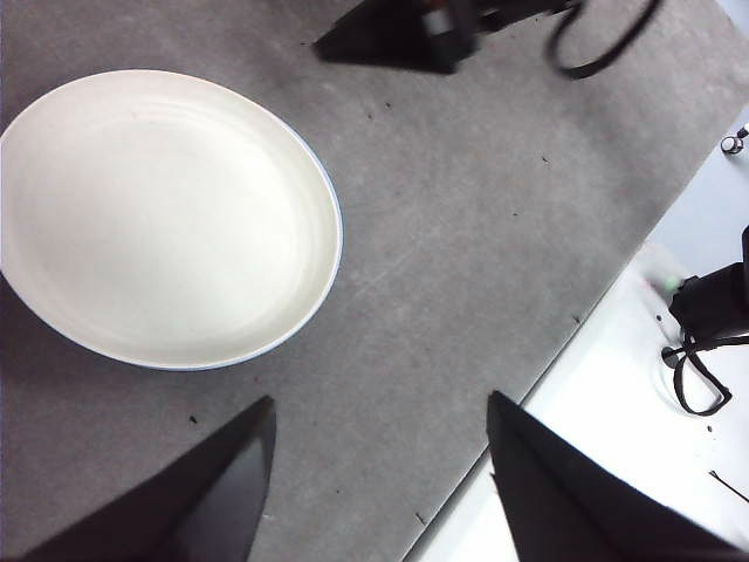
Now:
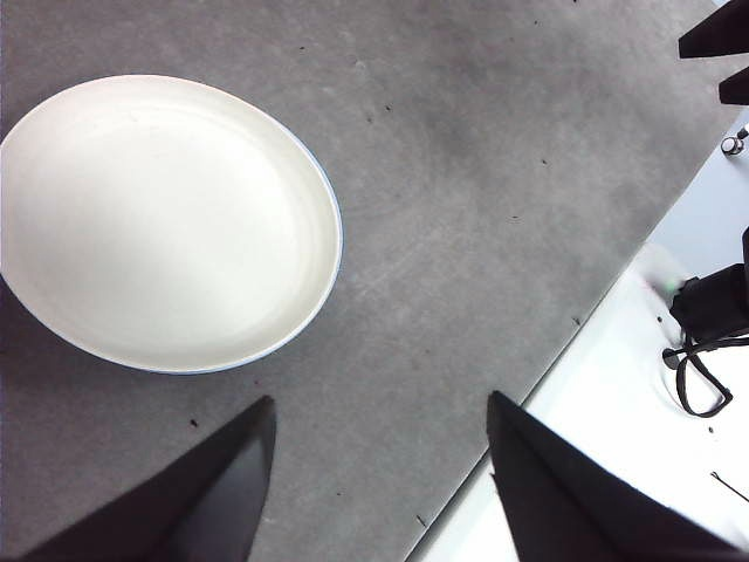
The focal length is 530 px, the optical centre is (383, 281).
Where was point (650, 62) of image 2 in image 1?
[650, 60]
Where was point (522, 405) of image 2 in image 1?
[521, 404]
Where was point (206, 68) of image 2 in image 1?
[206, 63]
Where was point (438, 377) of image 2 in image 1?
[437, 375]
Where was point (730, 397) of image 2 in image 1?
[729, 396]
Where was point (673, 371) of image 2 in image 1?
[671, 370]
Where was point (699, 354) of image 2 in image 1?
[698, 353]
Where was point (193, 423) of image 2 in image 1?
[193, 420]
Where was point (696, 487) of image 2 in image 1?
[695, 486]
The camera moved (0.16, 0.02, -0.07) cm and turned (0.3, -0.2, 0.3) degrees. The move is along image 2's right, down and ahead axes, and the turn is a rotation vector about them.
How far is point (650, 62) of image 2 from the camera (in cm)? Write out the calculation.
Match in image 1: (650, 60)
Lens distortion: small
With the camera's turn undone = (650, 60) rotated by (-0.3, 0.2, -0.3) degrees = (651, 61)
Parallax in x = 651 - 650 = 1 px, too small to triangulate
Depth ≈ 65.9 cm
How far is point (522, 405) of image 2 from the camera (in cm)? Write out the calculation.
Match in image 1: (521, 404)
Lens distortion: small
With the camera's turn undone = (521, 404) rotated by (-0.3, 0.2, -0.3) degrees = (524, 406)
Parallax in x = 524 - 522 = 2 px, too small to triangulate
Depth ≈ 41.5 cm
